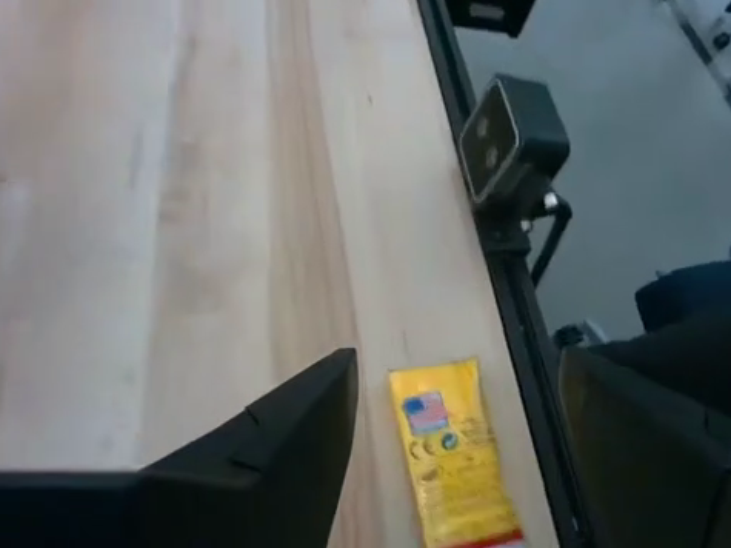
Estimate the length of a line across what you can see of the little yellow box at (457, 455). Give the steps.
Actual size ≈ 3.1 cm
Edge pixels: (407, 467), (496, 447)
Size in the image = √((496 - 407)² + (467 - 447)²) = 91 px
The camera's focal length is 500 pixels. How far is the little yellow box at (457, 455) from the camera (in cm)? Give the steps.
Depth = focal length · actual size / size in the image = 500 · 3.1 / 91 = 17.0 cm
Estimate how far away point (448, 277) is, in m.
0.223
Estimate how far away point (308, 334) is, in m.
0.195
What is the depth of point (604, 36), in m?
1.998
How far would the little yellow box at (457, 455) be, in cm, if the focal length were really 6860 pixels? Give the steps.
Depth = focal length · actual size / size in the image = 6860 · 3.1 / 91 = 233.7 cm
